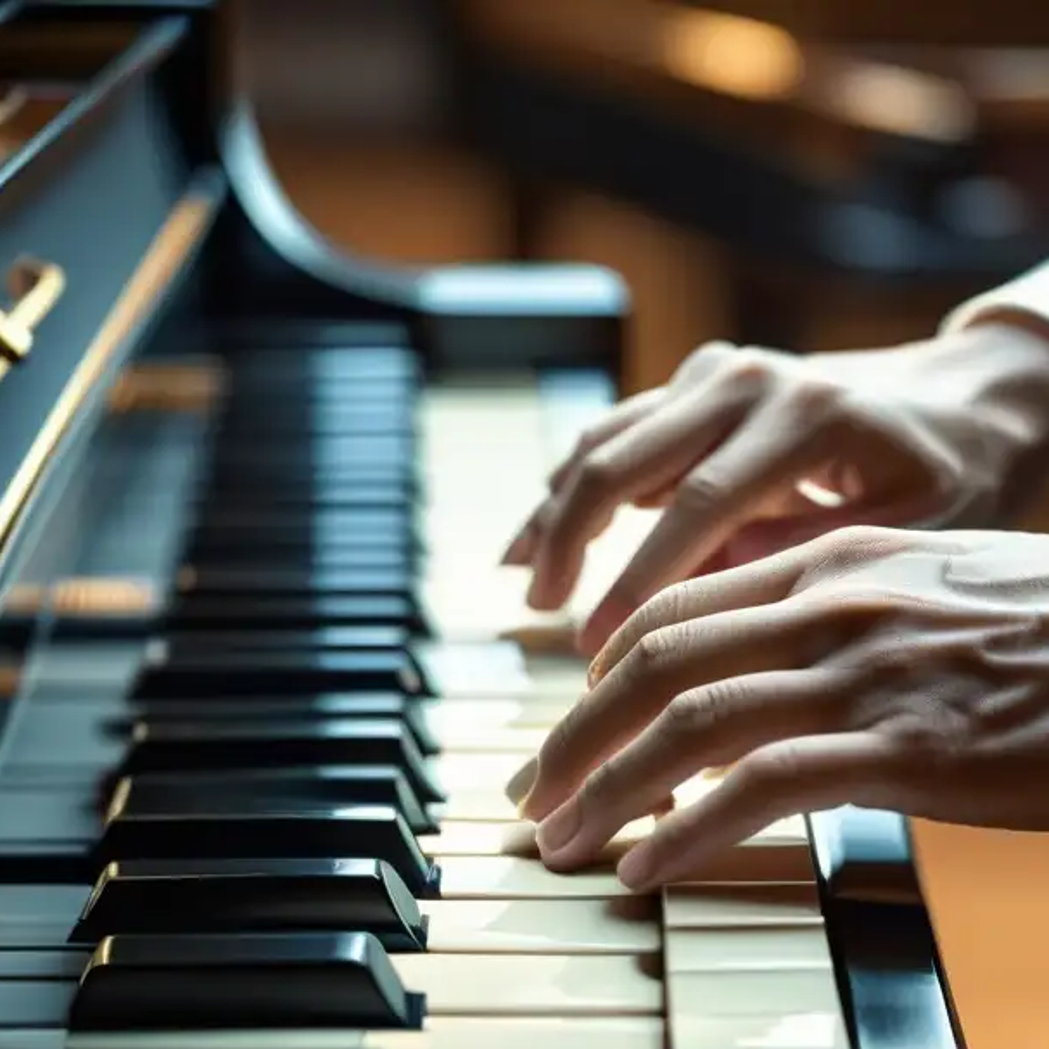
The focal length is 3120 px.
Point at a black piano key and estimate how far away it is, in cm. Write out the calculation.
Position in the image: (251, 901)
Opposite edges: (89, 901), (417, 908)
Size in the image = sqrt((417 - 89)^2 + (908 - 901)^2) = 328 px
Real size ≈ 8.9 cm
Distance = focal length * real size / size in the image = 3120 * 8.9 / 328 = 84.7 cm
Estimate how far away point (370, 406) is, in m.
1.313
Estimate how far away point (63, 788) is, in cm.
98.2
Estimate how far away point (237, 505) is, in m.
1.184
